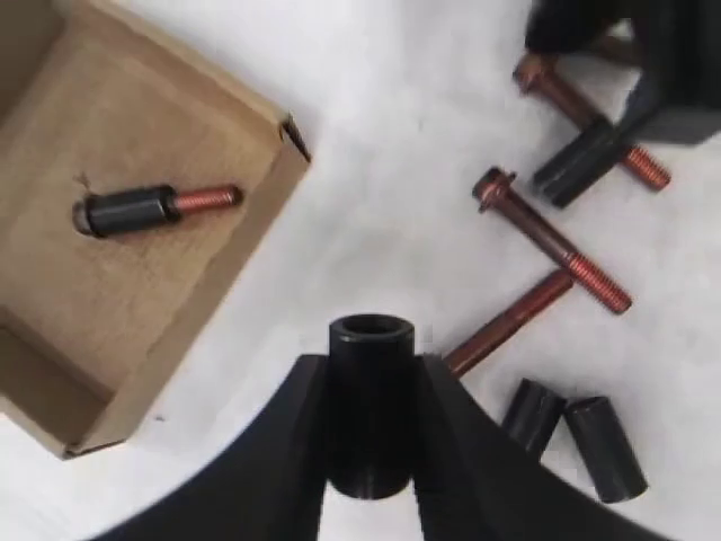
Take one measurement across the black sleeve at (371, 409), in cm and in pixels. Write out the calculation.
Actual span ≈ 3.7 cm
Opposite edges: (368, 315), (375, 500)
Span in pixels = sqrt((375 - 368)^2 + (500 - 315)^2) = 185 px
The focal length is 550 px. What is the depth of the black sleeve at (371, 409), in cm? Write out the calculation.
Distance from the camera = focal length * actual span / span in pixels = 550 * 3.7 / 185 = 11.0 cm
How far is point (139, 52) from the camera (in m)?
0.258
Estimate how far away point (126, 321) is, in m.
0.252
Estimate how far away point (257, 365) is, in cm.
24.2
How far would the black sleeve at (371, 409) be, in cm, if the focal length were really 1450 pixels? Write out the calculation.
Distance from the camera = focal length * actual span / span in pixels = 1450 * 3.7 / 185 = 29.0 cm
